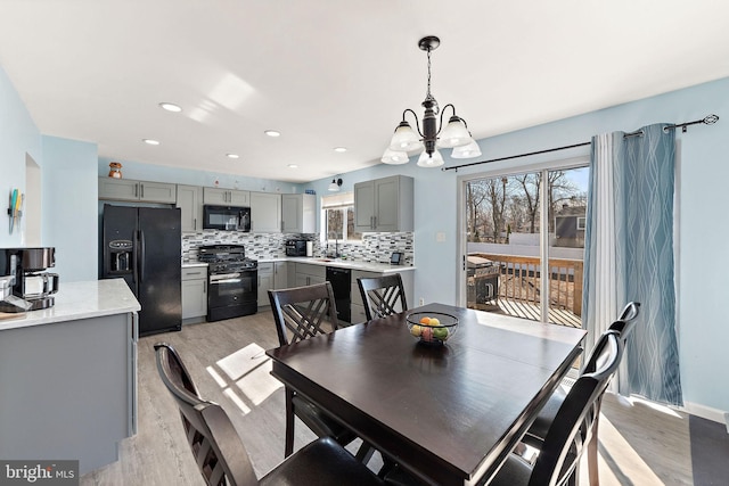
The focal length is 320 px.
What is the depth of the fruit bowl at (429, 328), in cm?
156.1
